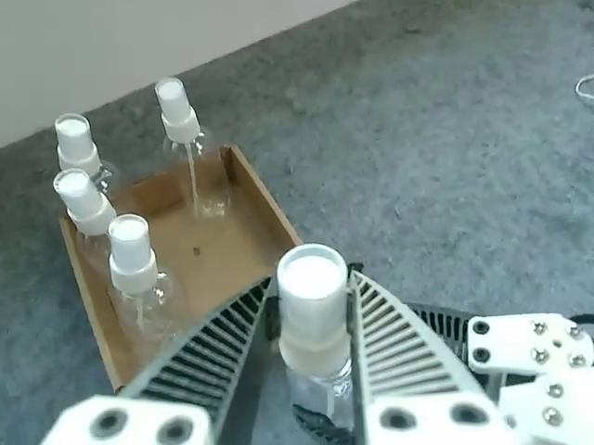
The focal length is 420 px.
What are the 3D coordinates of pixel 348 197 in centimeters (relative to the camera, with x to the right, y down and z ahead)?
(4.8, -2.2, 38.2)

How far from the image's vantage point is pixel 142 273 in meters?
0.21

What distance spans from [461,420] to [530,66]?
0.51 meters

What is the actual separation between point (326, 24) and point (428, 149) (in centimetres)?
23.4

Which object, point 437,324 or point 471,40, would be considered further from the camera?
point 471,40

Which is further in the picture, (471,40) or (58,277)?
(471,40)

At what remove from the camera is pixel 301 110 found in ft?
1.46

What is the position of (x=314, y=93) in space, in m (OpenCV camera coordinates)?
(0.020, -0.141, 0.461)

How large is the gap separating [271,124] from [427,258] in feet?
0.68

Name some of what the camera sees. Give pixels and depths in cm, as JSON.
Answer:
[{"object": "cardboard box", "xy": [270, 198], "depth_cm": 33.4}]

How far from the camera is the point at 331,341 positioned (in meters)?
0.14

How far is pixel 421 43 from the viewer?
503 millimetres

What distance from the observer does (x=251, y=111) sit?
1.467ft

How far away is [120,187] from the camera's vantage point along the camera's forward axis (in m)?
0.30

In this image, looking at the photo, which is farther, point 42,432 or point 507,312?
point 507,312

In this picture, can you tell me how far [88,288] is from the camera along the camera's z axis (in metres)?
0.30

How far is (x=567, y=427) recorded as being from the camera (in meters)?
0.11

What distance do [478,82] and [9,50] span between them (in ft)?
1.52
